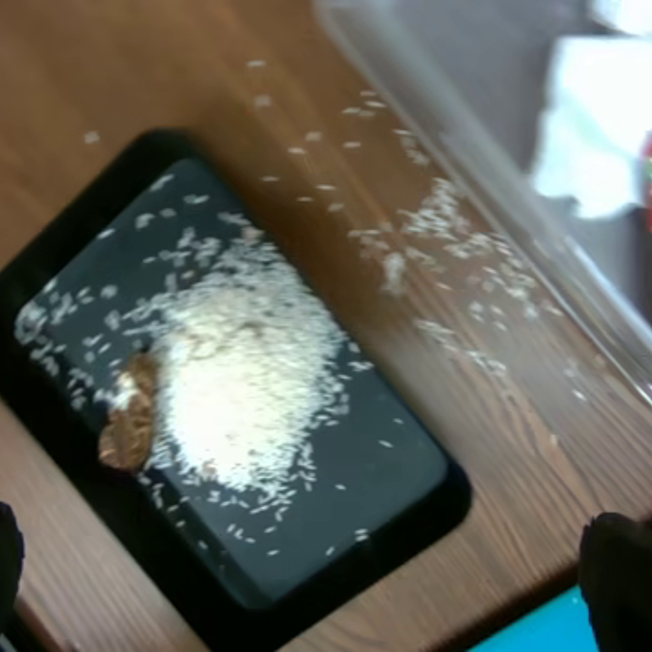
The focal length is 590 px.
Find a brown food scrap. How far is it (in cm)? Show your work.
Pixel: (127, 435)
Opposite edges: (118, 467), (152, 357)
Size in pixels = sqrt((152 - 118)^2 + (467 - 357)^2) = 115 px
True size: about 6.9 cm
Distance = focal length * true size / size in pixels = 590 * 6.9 / 115 = 35.4 cm
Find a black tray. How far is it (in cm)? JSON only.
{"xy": [252, 594], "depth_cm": 38.2}
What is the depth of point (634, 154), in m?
0.29
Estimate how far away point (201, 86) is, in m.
0.34
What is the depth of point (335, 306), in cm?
34.8
